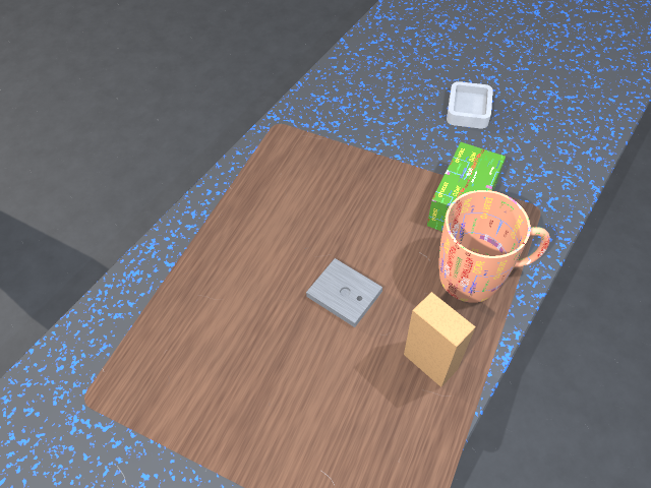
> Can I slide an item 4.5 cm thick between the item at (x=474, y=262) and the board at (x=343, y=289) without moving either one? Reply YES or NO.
YES
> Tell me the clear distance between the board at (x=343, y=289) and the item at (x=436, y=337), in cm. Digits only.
7.0
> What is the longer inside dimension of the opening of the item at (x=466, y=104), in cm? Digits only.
6.2
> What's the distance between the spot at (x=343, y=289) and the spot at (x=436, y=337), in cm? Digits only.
18.1
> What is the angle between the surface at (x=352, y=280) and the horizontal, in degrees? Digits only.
0
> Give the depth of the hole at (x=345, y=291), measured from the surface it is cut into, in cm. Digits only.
0.4
